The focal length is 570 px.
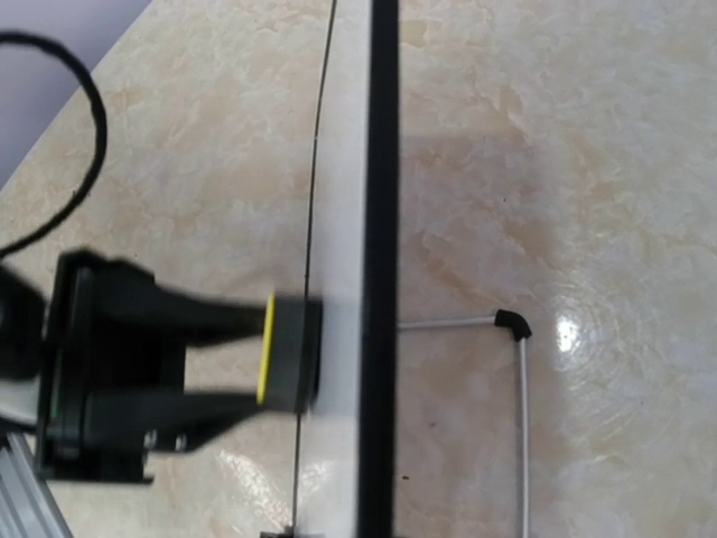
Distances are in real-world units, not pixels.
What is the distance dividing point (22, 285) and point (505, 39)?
37.7 centimetres

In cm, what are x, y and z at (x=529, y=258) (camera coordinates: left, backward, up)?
(-11.4, -36.1, 0.6)

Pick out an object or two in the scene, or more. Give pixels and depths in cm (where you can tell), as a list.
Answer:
- thin wire stand (522, 426)
- eraser (286, 349): 19.6 cm

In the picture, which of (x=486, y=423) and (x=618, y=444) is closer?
(x=618, y=444)

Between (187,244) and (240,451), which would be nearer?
(240,451)

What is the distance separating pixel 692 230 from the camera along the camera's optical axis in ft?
1.061

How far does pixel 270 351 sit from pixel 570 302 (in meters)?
0.220

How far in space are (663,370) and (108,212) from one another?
1.616 feet

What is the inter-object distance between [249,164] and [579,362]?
1.005 ft

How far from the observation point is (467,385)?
1.156 feet

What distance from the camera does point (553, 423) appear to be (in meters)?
0.325

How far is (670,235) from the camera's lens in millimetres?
328

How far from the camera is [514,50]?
1.345ft

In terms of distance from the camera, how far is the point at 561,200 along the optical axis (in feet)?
1.192

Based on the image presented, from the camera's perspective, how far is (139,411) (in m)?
0.203

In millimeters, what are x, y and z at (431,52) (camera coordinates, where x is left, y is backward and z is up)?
(-63, -439, 173)

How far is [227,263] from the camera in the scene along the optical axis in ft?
1.492

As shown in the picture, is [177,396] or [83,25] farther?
[83,25]
